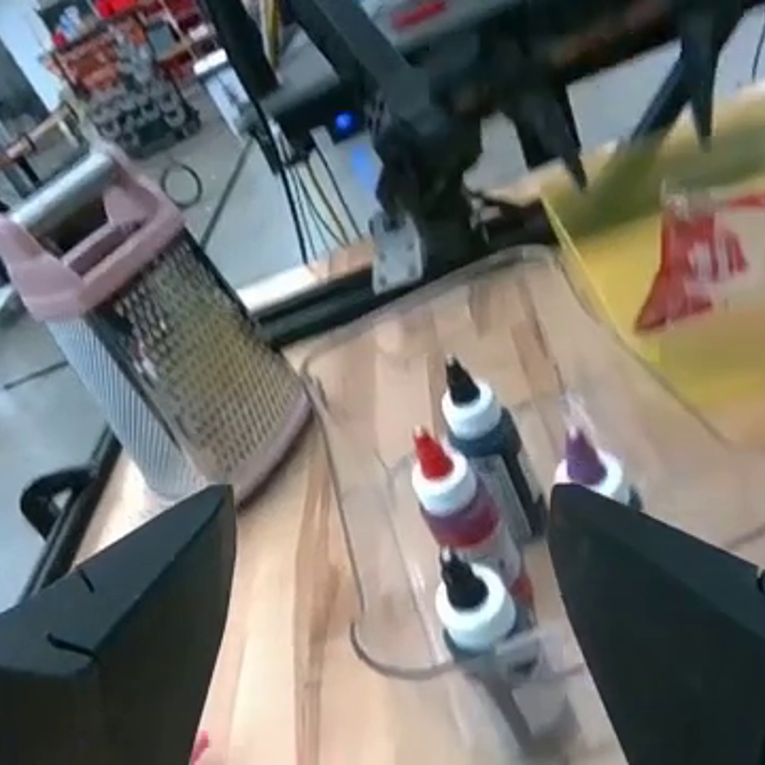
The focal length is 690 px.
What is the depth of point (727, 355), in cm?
38.0
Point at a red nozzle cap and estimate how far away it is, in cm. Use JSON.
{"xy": [438, 466], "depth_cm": 30.9}
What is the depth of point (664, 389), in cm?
42.6
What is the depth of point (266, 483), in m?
0.531
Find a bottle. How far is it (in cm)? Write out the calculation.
Position in the image: (462, 513)
Edges: (439, 541), (494, 505)
Apparent size = √((494 - 439)² + (541 - 505)²) = 66 px
True size ≈ 3.1 cm
Distance = focal length · true size / apparent size = 690 · 3.1 / 66 = 32.4 cm
